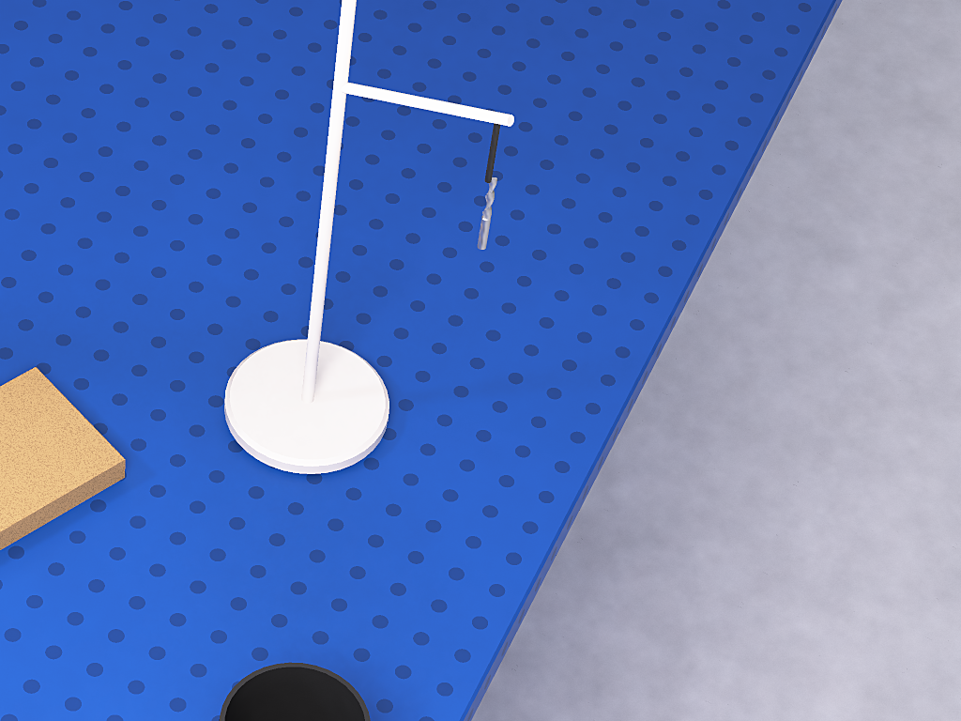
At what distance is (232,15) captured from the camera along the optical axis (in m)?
2.19

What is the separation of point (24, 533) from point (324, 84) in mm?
458

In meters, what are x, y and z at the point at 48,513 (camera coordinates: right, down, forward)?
(-0.270, 0.095, 1.858)

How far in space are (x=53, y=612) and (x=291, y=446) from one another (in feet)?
0.63

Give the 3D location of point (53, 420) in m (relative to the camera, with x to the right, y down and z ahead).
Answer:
(-0.272, 0.038, 1.894)

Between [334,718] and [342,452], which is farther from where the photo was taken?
[342,452]

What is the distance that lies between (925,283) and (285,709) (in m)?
1.37

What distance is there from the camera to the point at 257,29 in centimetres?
217.8

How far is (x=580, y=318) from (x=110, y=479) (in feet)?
1.15

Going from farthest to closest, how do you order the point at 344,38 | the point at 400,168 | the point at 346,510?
the point at 400,168 → the point at 346,510 → the point at 344,38

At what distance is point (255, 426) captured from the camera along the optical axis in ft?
6.29

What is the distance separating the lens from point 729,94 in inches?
86.19

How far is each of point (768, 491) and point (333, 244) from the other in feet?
2.70

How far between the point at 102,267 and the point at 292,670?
1.371ft

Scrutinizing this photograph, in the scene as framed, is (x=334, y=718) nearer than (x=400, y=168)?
Yes

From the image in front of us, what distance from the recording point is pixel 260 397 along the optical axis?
193.3 cm

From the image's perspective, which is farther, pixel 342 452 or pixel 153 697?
pixel 342 452

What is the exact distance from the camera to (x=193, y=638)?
1.82 metres

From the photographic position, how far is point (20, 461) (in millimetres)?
1870

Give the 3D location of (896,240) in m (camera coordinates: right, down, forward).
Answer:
(0.418, -0.120, 2.985)

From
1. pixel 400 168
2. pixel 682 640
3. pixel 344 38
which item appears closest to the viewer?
pixel 344 38

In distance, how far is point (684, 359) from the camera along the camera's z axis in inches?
112.21

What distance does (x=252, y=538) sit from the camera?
1.88 meters
